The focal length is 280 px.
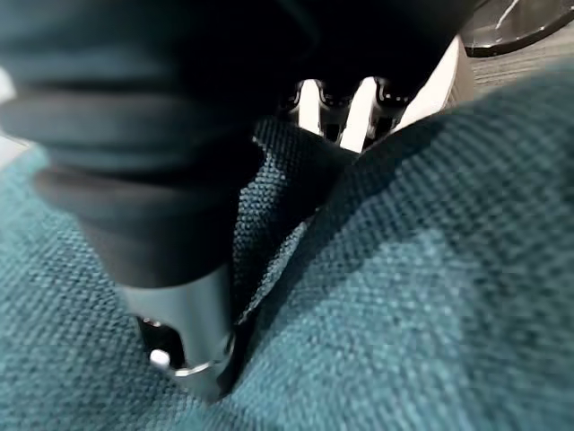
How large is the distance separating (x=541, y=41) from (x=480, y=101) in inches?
28.85

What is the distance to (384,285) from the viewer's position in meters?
0.064

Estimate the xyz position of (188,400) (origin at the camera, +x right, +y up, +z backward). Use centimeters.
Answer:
(-2.6, -5.2, -8.6)

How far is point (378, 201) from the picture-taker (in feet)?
0.237

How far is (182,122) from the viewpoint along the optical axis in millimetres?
44

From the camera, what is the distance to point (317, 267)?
78 mm

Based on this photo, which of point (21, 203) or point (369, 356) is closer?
point (369, 356)

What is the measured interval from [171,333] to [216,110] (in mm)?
53

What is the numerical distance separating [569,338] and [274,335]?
0.061 metres

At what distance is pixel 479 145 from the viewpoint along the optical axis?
61 mm

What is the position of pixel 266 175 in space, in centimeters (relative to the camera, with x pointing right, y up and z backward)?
(-0.2, 1.8, -9.4)

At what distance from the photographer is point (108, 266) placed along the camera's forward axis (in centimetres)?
6.1

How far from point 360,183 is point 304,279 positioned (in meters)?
0.031

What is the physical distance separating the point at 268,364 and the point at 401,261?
46mm

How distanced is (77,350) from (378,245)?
84 millimetres

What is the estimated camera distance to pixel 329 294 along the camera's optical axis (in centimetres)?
7.3

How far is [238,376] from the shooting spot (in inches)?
3.51

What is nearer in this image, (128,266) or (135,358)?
(128,266)

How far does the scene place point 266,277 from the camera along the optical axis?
94 millimetres

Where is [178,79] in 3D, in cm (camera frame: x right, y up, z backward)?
(-1.4, 2.2, -4.2)

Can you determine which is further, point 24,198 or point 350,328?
point 24,198
